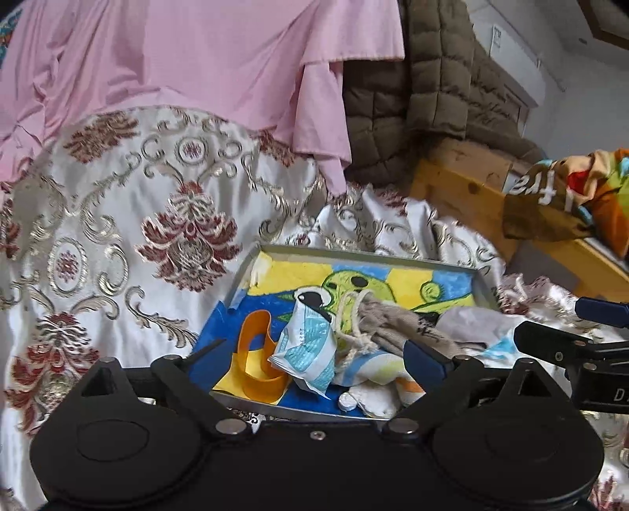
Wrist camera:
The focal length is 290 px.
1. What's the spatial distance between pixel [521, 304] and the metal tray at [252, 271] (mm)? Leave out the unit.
383
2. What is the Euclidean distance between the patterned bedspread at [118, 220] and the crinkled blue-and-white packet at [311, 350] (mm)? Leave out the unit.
328
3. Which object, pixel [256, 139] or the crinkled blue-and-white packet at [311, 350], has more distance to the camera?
pixel [256, 139]
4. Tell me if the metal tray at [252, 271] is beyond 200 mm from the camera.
yep
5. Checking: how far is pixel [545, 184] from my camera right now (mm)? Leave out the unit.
379
